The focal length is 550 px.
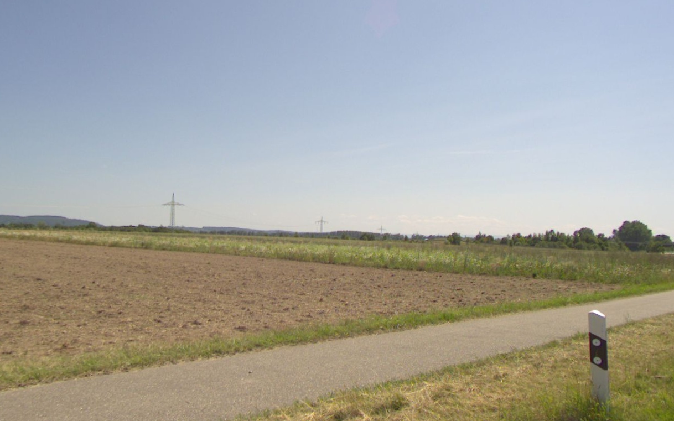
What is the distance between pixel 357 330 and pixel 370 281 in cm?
1512

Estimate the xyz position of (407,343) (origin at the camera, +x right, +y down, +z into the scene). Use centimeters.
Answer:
(127, 237, 1031)

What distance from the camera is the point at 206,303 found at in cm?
1560

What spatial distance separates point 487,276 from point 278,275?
13066mm

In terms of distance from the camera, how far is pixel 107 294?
55.6ft

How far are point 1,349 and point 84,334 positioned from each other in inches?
69.8

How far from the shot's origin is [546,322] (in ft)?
47.0

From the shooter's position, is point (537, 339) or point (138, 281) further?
point (138, 281)

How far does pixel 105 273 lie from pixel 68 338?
16.3 metres

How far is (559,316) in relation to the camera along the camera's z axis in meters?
15.8

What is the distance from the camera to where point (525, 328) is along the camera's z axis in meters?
13.0

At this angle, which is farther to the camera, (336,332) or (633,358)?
(336,332)

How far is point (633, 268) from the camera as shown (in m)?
36.7

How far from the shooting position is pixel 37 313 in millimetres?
12564

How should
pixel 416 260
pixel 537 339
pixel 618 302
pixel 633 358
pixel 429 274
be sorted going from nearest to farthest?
pixel 633 358 < pixel 537 339 < pixel 618 302 < pixel 429 274 < pixel 416 260

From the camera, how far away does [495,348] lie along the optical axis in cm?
1038

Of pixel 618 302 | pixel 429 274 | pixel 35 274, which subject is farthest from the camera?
pixel 429 274

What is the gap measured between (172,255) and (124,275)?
18633 mm

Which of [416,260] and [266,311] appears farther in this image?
[416,260]

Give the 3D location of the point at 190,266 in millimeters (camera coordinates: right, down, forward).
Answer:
(-8966, 3287, 32646)

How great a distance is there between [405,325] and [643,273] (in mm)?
30754

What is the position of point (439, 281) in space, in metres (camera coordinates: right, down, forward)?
(4.95, 3.43, 28.00)

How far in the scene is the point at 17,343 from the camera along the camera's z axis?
30.4 feet
